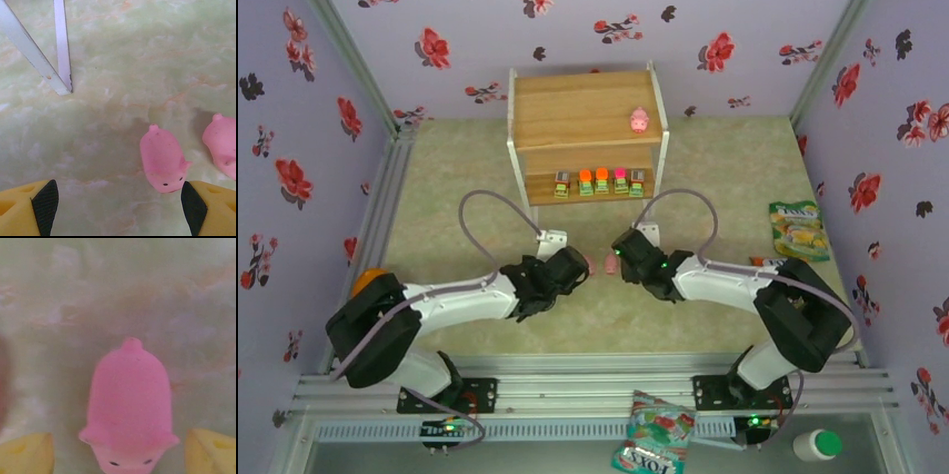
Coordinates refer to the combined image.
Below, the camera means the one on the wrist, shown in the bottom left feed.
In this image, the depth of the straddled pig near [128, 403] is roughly 0.106 metres.
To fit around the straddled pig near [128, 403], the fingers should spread 0.037 metres.
